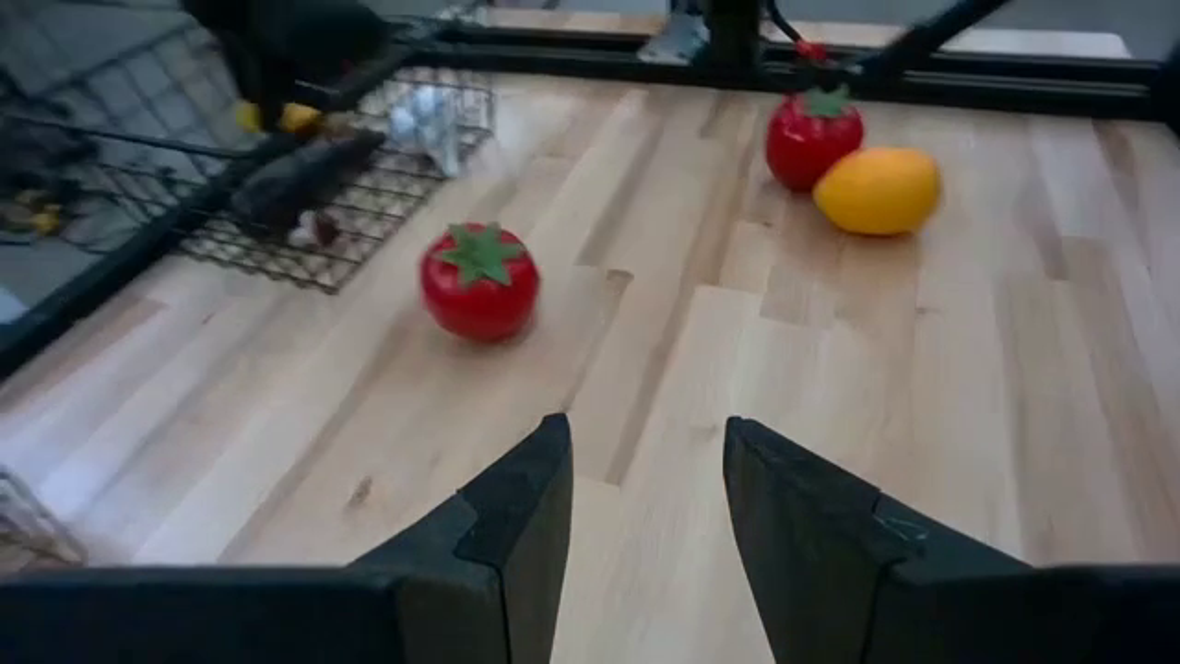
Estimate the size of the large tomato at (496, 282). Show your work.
True size ≈ 6.6 cm
Edge pixels: (421, 282), (539, 282)
Apparent size = 539 − 421 = 118 px
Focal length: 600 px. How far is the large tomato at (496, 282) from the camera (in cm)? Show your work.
Distance = focal length × true size / apparent size = 600 × 6.6 / 118 = 33.6 cm
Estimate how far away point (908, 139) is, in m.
0.492
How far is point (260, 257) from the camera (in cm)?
44.9
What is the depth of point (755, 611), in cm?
25.1
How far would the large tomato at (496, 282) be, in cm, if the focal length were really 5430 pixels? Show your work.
Distance = focal length × true size / apparent size = 5430 × 6.6 / 118 = 303.7 cm
